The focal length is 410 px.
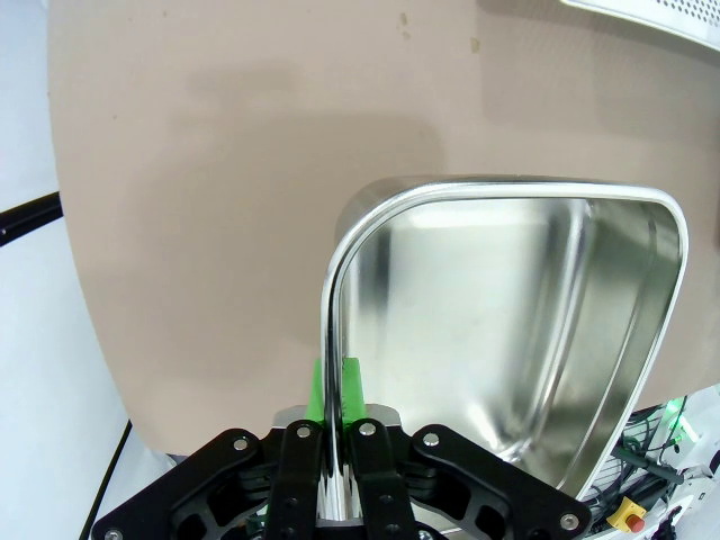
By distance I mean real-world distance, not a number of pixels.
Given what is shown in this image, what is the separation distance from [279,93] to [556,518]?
0.30m

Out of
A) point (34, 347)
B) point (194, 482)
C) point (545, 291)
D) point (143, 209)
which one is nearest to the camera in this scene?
point (194, 482)

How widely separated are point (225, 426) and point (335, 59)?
1.234ft

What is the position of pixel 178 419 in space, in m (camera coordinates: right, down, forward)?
(-0.192, 0.156, 0.408)

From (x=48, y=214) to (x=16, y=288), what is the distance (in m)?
0.20

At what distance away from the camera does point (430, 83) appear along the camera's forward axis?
0.28 meters

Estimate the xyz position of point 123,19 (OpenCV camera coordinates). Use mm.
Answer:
(-190, -215, 253)

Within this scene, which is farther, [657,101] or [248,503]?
[657,101]

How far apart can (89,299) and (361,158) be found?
0.976 feet

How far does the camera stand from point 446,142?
0.30m

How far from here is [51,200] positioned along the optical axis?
0.54 m

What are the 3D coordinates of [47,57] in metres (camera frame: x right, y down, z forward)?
(-0.278, -0.202, 0.258)

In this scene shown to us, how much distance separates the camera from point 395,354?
0.23m

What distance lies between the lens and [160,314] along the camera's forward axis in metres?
0.36

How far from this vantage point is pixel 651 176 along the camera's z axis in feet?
1.01

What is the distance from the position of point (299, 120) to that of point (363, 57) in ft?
0.23

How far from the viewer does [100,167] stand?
30.2cm

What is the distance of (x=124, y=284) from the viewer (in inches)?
13.58

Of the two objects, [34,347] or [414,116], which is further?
[34,347]

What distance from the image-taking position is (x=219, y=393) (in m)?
0.39

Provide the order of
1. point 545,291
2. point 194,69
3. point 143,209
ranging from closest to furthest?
point 545,291
point 194,69
point 143,209

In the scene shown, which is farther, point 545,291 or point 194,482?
point 545,291

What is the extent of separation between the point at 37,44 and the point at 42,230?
0.58 meters
